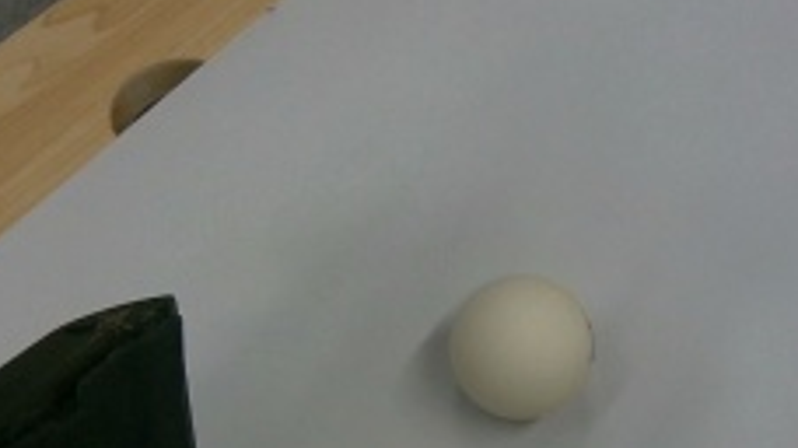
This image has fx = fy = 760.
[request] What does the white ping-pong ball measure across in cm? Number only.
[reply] 3.8
